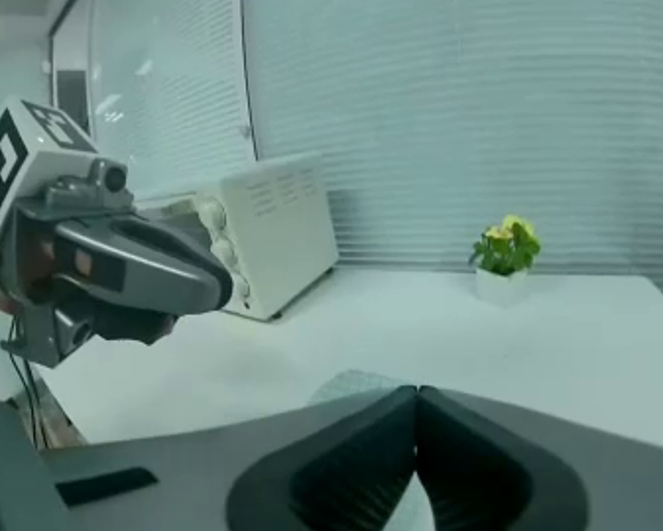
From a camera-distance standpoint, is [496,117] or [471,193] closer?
[496,117]

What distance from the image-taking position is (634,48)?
0.27 m

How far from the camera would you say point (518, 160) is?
0.47 metres

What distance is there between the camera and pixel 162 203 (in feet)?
1.67

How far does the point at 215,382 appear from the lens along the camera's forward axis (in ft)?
1.42

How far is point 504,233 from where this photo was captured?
39.2 centimetres

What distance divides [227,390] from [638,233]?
0.78 metres

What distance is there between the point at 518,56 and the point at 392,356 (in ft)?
1.88

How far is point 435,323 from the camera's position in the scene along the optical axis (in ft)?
1.47

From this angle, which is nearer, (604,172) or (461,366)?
(461,366)

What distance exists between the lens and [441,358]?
0.37 m

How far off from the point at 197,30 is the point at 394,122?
696 millimetres

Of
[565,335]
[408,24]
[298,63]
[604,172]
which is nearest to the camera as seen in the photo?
[565,335]

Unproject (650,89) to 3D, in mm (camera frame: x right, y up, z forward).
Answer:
(549, 325, 282)

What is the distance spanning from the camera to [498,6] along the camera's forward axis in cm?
37.9

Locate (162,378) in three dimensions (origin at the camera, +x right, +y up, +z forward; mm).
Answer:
(-279, -179, 465)

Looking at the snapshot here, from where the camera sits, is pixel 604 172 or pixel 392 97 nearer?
pixel 604 172

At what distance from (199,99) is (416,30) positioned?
2.144 feet

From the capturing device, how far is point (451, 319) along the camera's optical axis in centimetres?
44.6

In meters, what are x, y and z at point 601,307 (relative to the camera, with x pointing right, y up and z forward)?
(0.426, -0.077, 0.351)

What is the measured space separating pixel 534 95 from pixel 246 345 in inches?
26.81

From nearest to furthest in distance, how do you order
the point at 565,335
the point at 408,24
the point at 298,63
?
the point at 565,335 < the point at 408,24 < the point at 298,63

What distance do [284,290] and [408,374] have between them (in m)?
0.29
